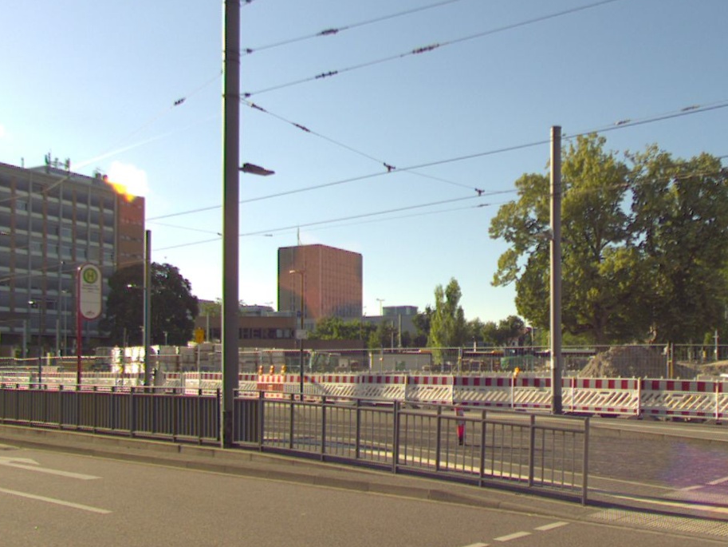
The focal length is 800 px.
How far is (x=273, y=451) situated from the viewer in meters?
13.6

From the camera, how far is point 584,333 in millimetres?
69912

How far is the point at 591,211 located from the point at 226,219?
184ft

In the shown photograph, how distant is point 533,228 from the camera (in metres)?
71.6

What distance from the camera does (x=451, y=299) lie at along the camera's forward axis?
196 feet

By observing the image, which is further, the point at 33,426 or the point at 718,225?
the point at 718,225

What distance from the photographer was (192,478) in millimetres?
12392

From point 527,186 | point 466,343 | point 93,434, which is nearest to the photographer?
point 93,434

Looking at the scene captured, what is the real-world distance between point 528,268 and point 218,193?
57.7 m

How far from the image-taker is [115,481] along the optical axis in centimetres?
1226

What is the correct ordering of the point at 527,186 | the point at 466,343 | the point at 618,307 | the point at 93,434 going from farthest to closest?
the point at 527,186 → the point at 618,307 → the point at 466,343 → the point at 93,434

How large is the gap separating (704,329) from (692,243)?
6.75 metres

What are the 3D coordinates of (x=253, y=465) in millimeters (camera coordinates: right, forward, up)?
(-1670, 12102, -2849)

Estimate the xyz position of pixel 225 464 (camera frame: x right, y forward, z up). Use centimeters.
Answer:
(-219, 1258, -295)

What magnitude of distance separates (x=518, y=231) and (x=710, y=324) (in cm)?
1809

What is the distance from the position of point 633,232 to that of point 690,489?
5654 centimetres

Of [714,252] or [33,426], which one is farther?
[714,252]

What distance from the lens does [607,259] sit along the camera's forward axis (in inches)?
2469

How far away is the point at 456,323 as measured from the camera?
5951 cm

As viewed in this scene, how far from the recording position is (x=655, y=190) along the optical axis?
66291 millimetres

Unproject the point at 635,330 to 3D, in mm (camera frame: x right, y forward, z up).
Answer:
(22588, 64741, -4566)

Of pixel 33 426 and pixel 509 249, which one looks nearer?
pixel 33 426

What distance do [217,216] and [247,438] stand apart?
3.55m
